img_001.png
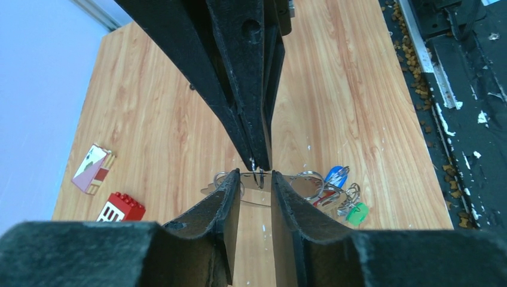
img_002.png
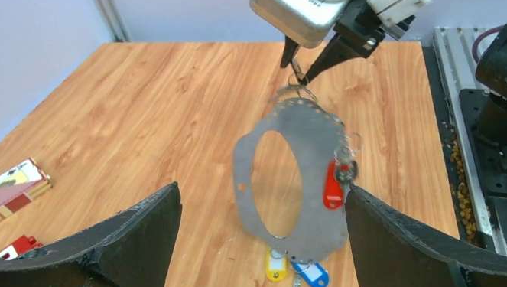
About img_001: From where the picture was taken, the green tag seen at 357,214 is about three hundred millimetres away.
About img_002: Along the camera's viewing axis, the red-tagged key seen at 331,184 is three hundred nine millimetres out.
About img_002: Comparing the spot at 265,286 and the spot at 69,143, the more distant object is the spot at 69,143.
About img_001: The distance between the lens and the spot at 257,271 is three hundred twenty-eight millimetres.
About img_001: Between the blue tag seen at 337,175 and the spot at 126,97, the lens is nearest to the blue tag seen at 337,175.
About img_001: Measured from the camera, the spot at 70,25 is six hundred seventy-nine millimetres away.
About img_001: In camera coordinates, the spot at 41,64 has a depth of five hundred ninety-five millimetres.
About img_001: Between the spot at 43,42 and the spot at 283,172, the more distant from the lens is the spot at 43,42.
